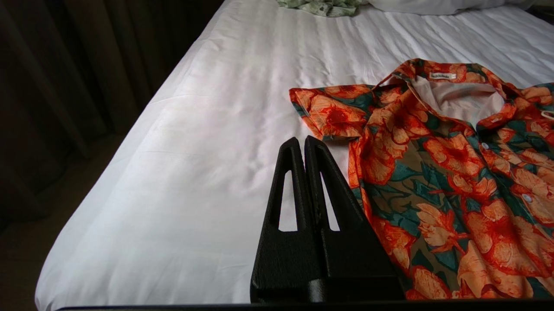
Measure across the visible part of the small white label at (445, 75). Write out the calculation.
Physical size ≈ 5.8 cm
Edge pixels: (430, 75), (456, 76)
Apparent size = √((456 − 430)² + (76 − 75)²) = 26 px
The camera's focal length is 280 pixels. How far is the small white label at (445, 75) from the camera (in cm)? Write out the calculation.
Distance = focal length × physical size ÷ apparent size = 280 × 5.8 ÷ 26 = 62.5 cm
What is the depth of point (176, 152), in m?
0.37
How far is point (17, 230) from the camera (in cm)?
95.7
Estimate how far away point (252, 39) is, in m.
0.76
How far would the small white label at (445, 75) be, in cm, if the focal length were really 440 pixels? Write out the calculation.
Distance = focal length × physical size ÷ apparent size = 440 × 5.8 ÷ 26 = 98.2 cm
